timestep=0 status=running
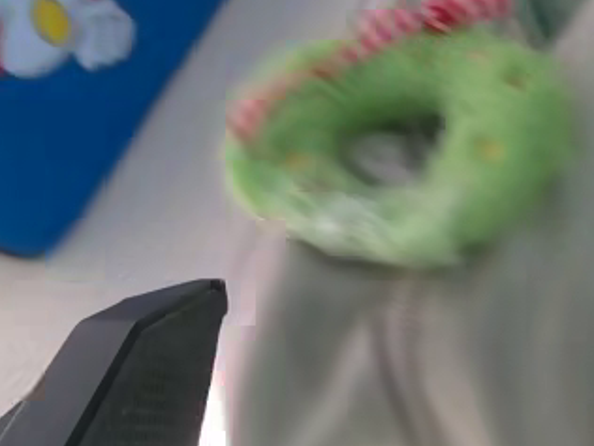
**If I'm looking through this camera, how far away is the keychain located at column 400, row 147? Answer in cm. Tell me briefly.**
Estimated at 17 cm.

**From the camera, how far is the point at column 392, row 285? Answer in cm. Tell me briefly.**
16 cm or so.

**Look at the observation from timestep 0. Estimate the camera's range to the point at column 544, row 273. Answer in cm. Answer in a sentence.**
The camera is 14 cm from the point at column 544, row 273.

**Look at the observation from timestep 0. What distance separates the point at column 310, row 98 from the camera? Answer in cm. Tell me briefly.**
Roughly 17 cm from the viewpoint.

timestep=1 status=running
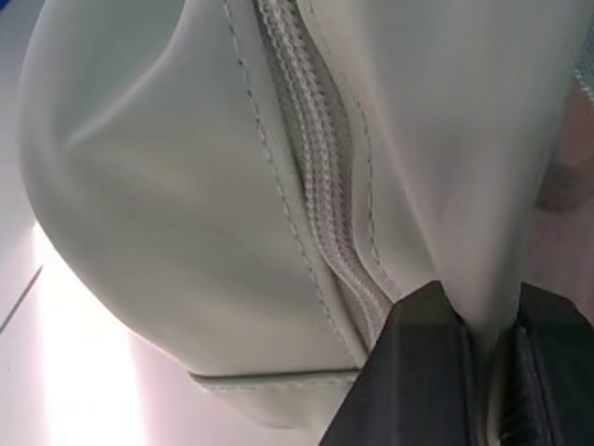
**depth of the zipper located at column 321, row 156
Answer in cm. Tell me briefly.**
Estimated at 10 cm.

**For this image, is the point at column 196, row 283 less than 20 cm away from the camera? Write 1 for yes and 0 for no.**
1

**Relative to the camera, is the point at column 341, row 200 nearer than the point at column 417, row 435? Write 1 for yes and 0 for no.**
0

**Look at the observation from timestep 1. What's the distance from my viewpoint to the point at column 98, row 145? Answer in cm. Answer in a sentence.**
The point at column 98, row 145 sits about 12 cm away.

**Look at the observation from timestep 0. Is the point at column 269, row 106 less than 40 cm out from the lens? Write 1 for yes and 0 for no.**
1

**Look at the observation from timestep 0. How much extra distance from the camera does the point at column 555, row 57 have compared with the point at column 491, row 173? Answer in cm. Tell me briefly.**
Roughly 2 cm.

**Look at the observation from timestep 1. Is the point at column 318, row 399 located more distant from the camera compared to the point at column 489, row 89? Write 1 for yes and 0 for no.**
1

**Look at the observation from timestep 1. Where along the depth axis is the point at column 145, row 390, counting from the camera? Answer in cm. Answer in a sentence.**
It's roughly 25 cm from the lens.

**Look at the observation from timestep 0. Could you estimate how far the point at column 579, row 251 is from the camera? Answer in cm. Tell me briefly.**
Roughly 14 cm from the viewpoint.

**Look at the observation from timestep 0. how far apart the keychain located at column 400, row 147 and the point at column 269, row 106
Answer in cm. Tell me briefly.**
3 cm or so.

